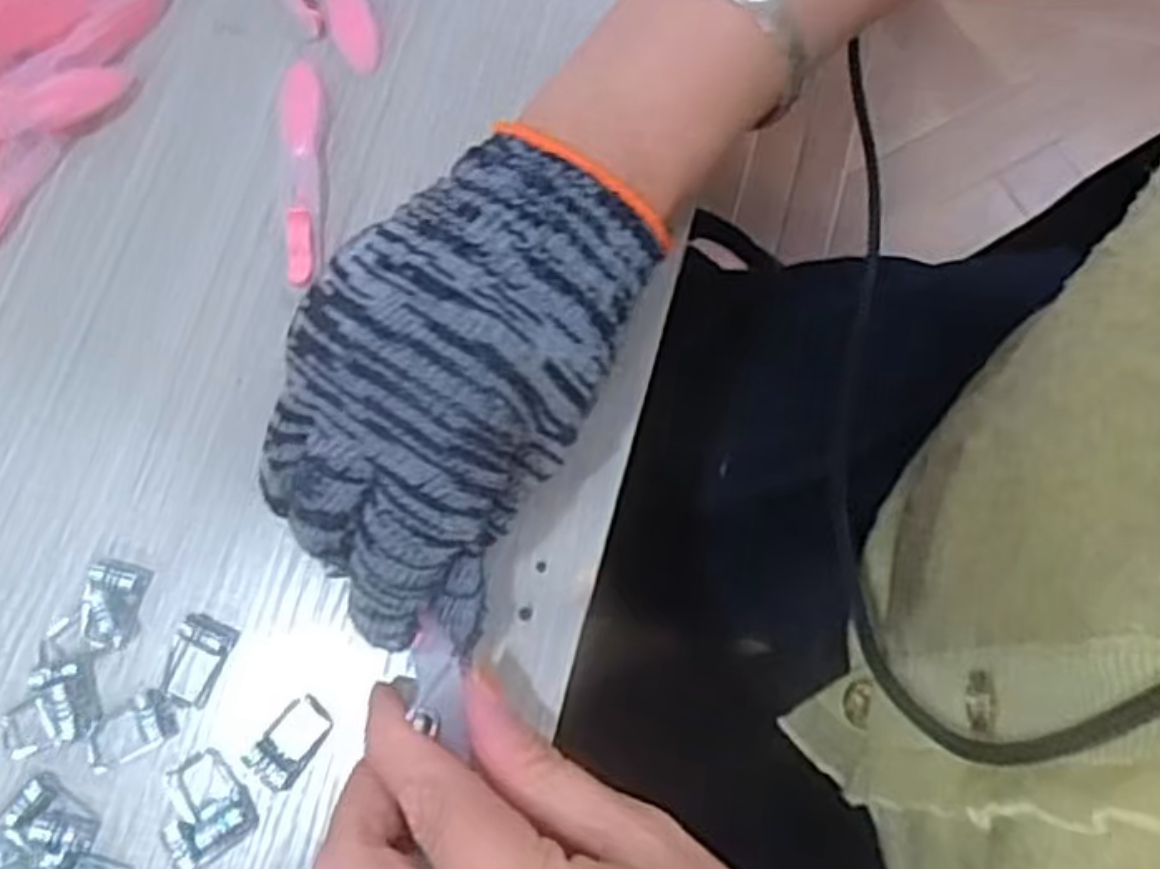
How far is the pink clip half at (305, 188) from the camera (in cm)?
32.3
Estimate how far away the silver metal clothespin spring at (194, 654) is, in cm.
28.4
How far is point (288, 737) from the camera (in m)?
0.27
